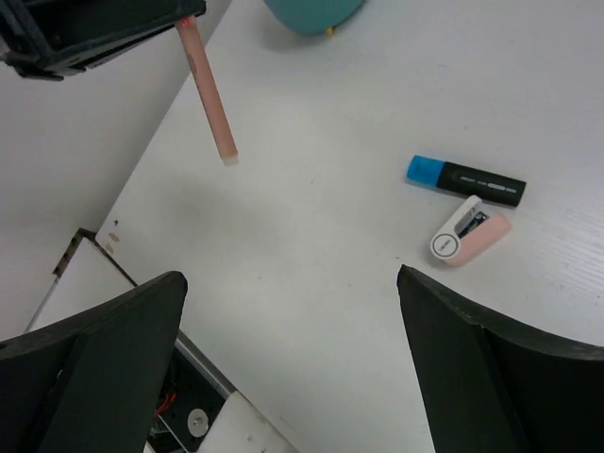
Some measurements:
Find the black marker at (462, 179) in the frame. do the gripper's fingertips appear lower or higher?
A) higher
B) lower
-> B
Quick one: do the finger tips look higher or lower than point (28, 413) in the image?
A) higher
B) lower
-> A
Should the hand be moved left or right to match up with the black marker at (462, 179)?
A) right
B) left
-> A
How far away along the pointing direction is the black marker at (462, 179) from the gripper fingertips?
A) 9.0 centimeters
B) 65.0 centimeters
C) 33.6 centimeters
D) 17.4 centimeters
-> D
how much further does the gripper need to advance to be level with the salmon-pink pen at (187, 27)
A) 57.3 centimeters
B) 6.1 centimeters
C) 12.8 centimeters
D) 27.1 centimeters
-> C
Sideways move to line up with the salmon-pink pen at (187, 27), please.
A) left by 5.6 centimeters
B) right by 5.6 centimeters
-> A
